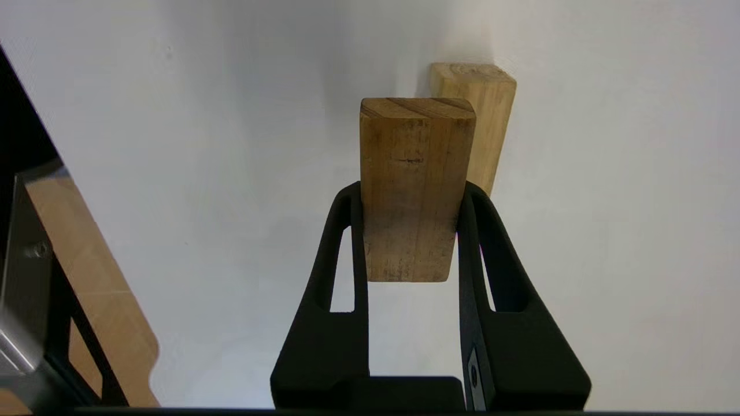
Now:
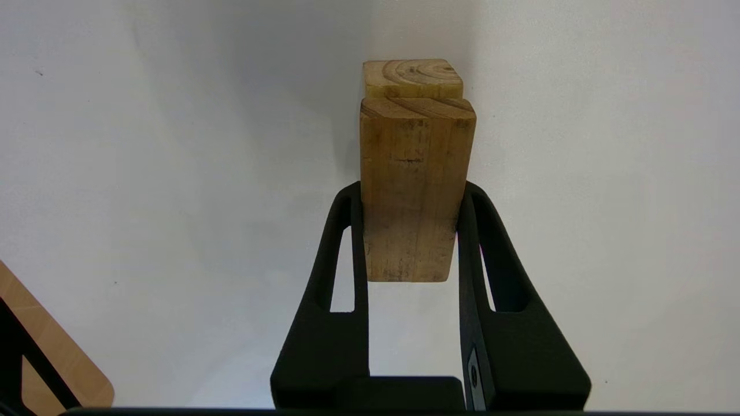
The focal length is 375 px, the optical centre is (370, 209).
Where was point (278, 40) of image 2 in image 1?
[342, 44]
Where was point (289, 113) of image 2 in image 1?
[343, 107]
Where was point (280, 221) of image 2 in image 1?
[322, 203]
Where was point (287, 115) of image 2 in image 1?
[341, 109]
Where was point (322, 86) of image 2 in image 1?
[374, 86]
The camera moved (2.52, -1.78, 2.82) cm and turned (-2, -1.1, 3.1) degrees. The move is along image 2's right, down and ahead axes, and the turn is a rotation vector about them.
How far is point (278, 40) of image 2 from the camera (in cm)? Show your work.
In image 1: (342, 44)
Lens distortion: small
Corrected for the turn = (342, 44) rotated by (2, 1.1, -3.1) degrees = (339, 30)
Shift in x = 339 - 278 = 61 px
Pixels from centre = 339 - 370 = -31 px
Depth = (focal length * move right - pixels from centre * move ahead) / shift = (375 * 2.52 - (-31) * 2.82) / 61 = (945 - (-87.42)) / 61 = 1032.42 / 61 = 16.9 cm
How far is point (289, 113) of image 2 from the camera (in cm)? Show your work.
In image 1: (343, 107)
Lens distortion: small
Corrected for the turn = (343, 107) rotated by (2, 1.1, -3.1) degrees = (344, 94)
Shift in x = 344 - 289 = 55 px
Pixels from centre = 344 - 370 = -26 px
Depth = (focal length * move right - pixels from centre * move ahead) / shift = (375 * 2.52 - (-26) * 2.82) / 55 = (945 - (-73.32)) / 55 = 1018.32 / 55 = 18.5 cm
